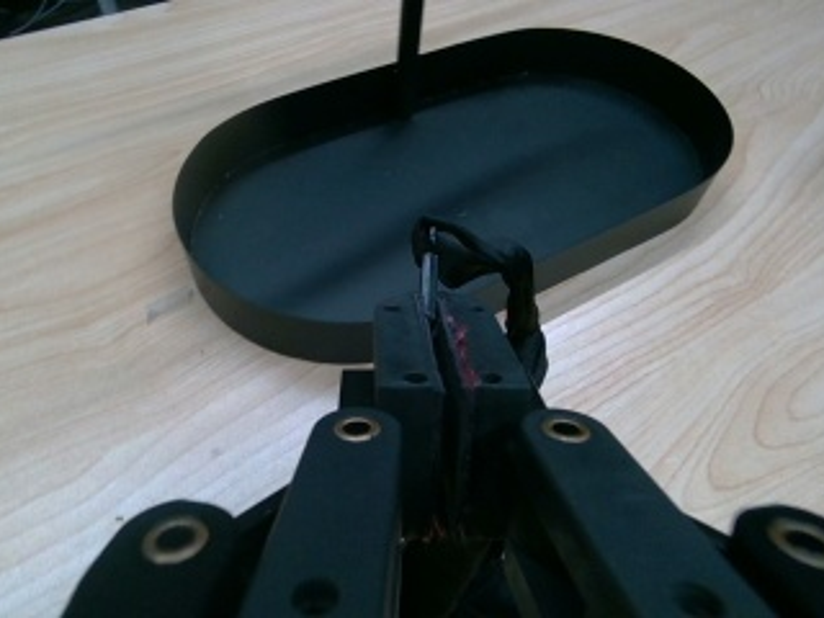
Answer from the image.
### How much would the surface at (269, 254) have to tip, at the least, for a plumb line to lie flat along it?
Approximately 90 degrees

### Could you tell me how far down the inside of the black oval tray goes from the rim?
Approximately 2.6 centimeters

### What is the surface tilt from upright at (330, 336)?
Approximately 1 degree

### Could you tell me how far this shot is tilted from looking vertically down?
Approximately 37 degrees

